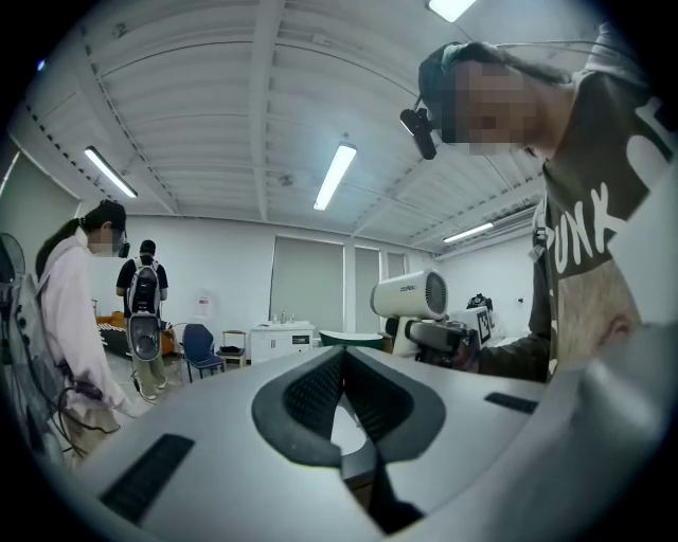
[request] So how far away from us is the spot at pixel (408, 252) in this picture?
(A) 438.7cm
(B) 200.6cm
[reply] A
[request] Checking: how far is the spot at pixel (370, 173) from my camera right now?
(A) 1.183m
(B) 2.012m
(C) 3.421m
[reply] B
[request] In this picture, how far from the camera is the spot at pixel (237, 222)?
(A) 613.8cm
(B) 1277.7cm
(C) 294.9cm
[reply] C
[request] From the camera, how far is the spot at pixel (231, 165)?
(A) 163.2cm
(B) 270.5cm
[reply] A
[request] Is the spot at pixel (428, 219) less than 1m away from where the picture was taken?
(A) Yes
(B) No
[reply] B
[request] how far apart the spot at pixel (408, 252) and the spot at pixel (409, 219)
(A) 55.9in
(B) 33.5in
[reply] A
